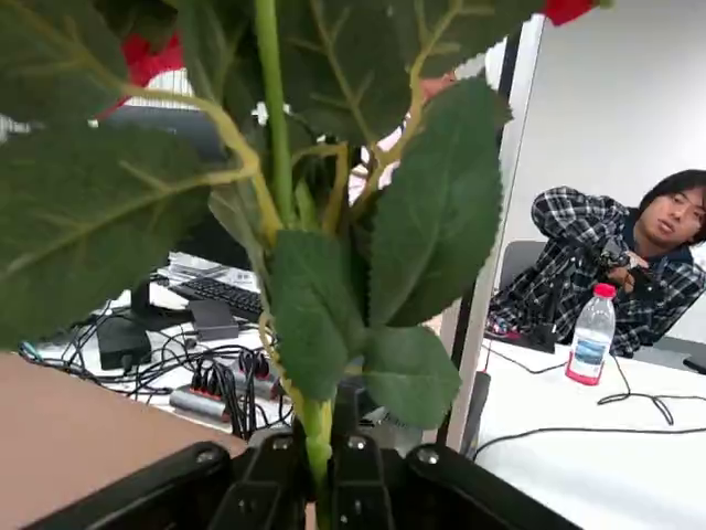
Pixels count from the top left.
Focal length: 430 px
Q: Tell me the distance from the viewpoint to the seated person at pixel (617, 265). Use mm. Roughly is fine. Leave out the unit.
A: 1464
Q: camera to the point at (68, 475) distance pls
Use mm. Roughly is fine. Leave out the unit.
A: 500
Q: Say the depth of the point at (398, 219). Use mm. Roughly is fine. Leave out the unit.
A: 86
